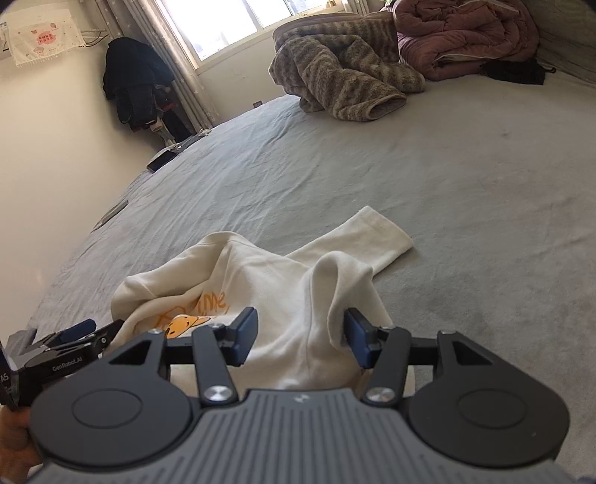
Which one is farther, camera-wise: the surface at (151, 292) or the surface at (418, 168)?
The surface at (418, 168).
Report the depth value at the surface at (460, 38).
0.528 metres.
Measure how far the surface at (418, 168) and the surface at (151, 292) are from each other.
0.361 metres.
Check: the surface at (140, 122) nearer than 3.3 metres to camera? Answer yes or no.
Yes.
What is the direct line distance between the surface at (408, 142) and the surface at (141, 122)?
2.373 metres.
